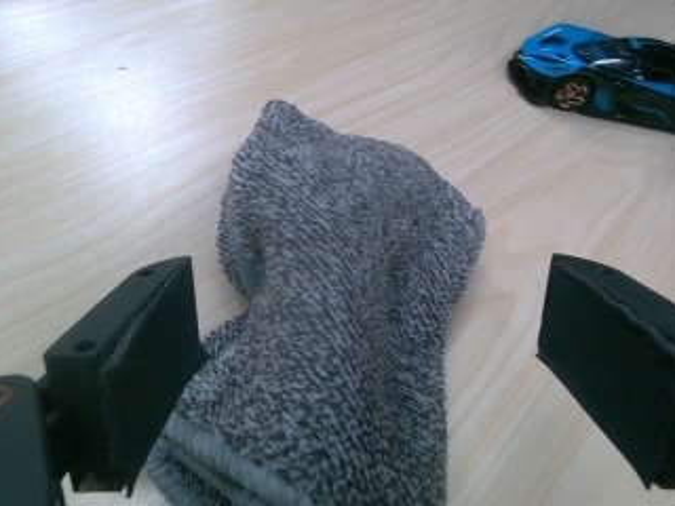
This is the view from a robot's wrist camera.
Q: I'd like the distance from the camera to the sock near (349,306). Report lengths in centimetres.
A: 11.1 cm.
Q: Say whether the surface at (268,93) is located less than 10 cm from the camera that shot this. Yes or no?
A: No.
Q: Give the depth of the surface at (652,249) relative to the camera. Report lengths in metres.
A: 0.221 m.
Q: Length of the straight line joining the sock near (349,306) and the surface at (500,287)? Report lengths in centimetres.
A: 10.6 cm.
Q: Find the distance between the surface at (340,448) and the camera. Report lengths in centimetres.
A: 9.4 cm.
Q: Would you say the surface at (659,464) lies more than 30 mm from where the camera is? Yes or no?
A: Yes.
